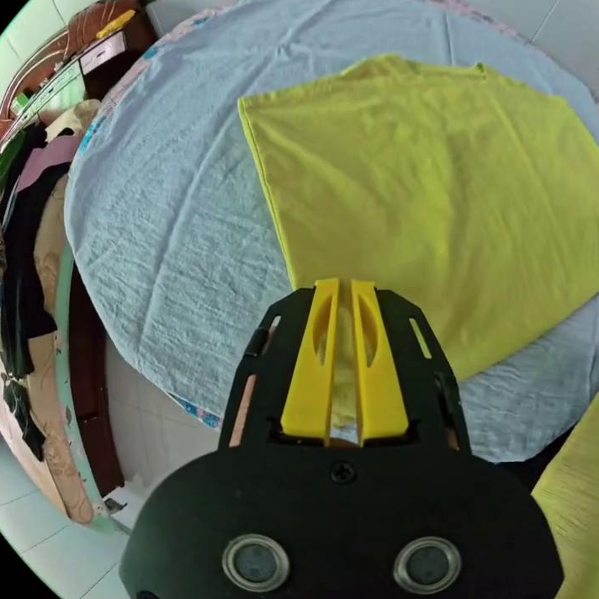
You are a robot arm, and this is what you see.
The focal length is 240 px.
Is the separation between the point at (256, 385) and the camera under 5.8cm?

No.

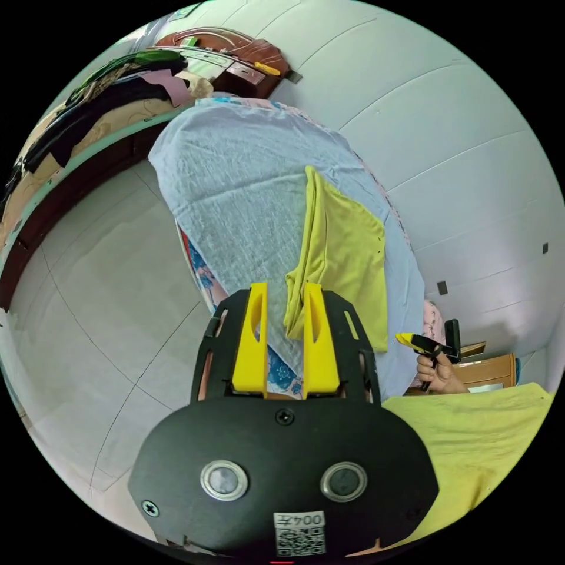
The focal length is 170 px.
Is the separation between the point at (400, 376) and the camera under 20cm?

No.

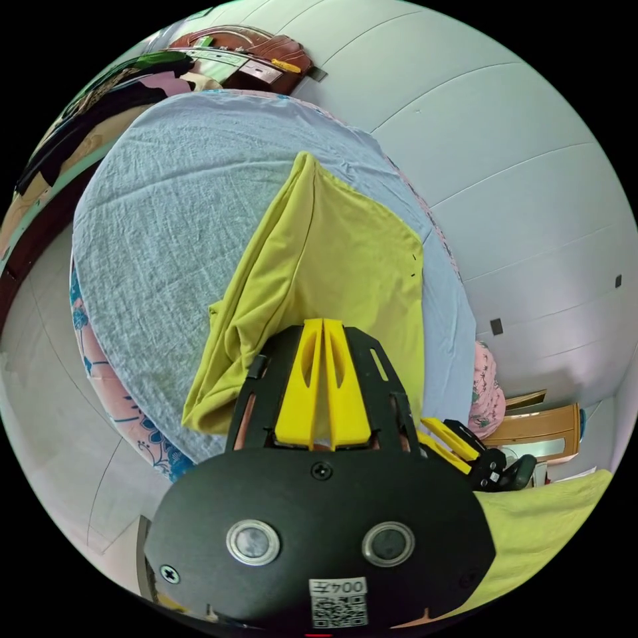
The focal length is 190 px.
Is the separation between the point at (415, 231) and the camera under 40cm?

No.

